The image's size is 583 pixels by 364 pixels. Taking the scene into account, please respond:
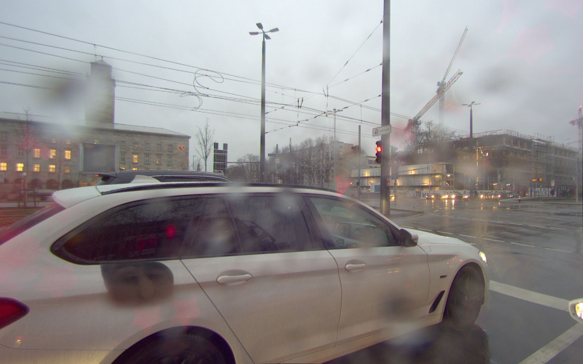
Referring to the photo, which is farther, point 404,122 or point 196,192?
point 404,122

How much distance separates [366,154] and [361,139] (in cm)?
84

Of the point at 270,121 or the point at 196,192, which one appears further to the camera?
the point at 270,121

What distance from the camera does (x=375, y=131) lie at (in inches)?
586

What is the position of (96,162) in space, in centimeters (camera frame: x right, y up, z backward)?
(-3075, 328, -4657)

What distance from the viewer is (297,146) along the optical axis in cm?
2337

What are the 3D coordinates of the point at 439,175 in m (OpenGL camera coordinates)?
(37.36, 2.27, -76.84)

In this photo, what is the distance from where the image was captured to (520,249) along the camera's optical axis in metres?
6.96

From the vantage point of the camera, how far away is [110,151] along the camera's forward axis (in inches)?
1866

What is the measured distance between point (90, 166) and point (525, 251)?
53.9 meters

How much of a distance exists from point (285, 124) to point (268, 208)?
70.1ft

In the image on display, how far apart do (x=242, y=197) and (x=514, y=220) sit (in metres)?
13.8

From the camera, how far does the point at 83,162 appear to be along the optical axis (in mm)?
45690

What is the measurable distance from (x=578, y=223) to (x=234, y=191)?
15104 millimetres

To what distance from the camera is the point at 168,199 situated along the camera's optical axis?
6.37ft

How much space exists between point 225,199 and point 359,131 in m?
13.8

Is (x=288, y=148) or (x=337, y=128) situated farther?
(x=288, y=148)

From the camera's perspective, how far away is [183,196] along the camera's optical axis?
2000 mm

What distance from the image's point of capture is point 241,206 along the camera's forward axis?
2.19 meters

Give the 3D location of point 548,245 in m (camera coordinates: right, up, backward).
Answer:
(6.24, -1.46, -7.33)

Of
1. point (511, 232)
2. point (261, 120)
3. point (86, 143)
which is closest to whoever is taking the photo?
point (511, 232)

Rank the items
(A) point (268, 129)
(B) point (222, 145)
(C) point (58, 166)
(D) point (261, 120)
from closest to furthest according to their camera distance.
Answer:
(D) point (261, 120) → (A) point (268, 129) → (C) point (58, 166) → (B) point (222, 145)

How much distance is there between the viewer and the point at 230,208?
2.15 metres
